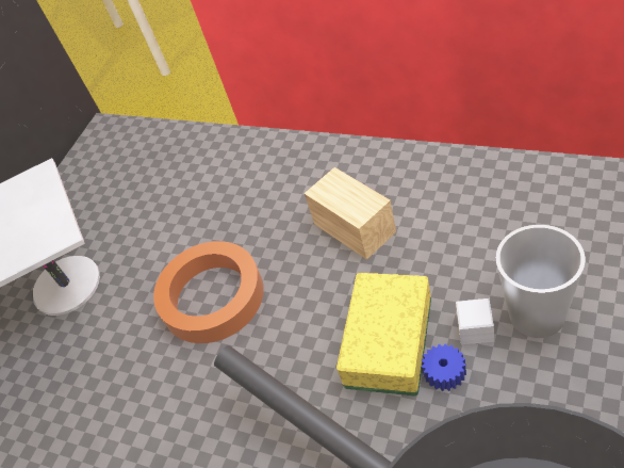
Relative to the camera, the sponge near (386,334) sits at a depth of 62.7 centimeters.
The picture puts the block near (350,212) at a depth of 70.7 centimeters.
Straight-line distance, the sponge near (386,334) to the block near (350,212): 13.7 centimeters.
